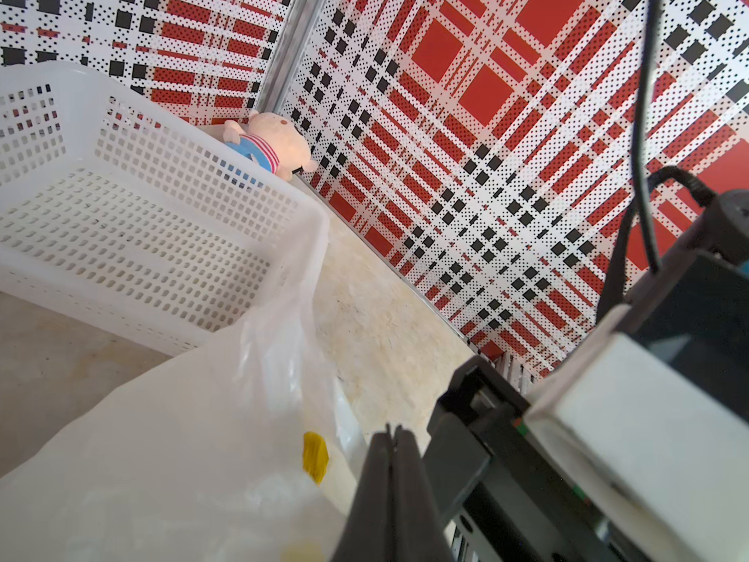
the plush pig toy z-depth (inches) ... 23.4
